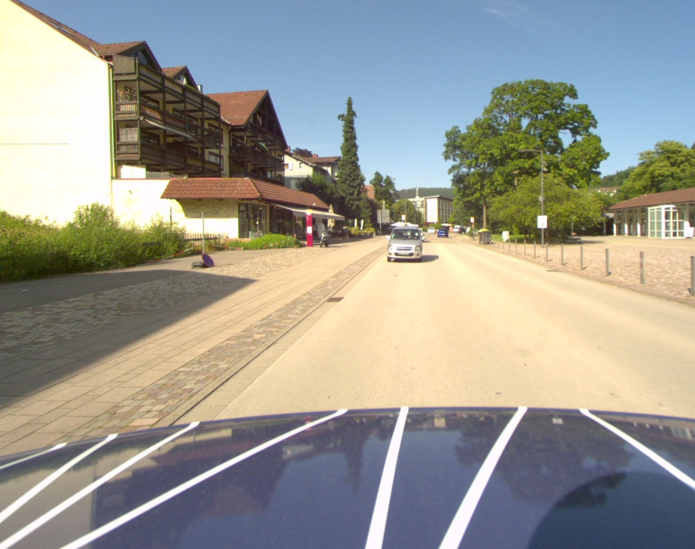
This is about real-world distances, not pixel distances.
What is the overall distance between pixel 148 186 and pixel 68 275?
13.8 m

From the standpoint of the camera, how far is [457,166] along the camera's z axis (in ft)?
182

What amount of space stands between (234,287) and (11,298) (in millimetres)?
4941

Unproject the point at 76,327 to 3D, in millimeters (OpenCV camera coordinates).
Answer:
(-4521, 841, 7000)

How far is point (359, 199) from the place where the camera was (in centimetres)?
5486

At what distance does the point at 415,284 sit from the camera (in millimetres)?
10393

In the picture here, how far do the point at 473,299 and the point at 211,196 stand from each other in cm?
2108

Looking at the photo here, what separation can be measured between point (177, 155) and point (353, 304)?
26.5 meters

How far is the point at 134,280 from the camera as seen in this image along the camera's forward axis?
12091 millimetres

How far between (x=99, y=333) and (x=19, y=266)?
8114mm

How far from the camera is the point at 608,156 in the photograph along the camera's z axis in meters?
34.9

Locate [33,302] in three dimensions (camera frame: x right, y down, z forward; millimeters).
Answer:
(-6806, 532, 9183)

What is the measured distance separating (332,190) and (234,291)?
4430cm

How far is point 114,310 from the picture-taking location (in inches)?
320

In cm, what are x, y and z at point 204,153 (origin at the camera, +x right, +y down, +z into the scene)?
(-1197, -1054, 3147)

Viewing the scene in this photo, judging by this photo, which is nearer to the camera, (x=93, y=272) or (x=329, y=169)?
(x=93, y=272)

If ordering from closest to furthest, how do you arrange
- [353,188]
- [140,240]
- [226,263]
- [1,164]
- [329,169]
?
[226,263] < [140,240] < [1,164] < [353,188] < [329,169]

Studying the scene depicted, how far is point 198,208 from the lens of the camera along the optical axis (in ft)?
84.4

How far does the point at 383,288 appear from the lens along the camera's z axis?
10.1 meters

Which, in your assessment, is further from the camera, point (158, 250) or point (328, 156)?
point (328, 156)

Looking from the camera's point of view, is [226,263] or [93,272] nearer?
[93,272]

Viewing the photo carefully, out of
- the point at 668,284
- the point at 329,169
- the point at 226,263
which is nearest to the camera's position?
the point at 668,284

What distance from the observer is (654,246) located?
19002 millimetres
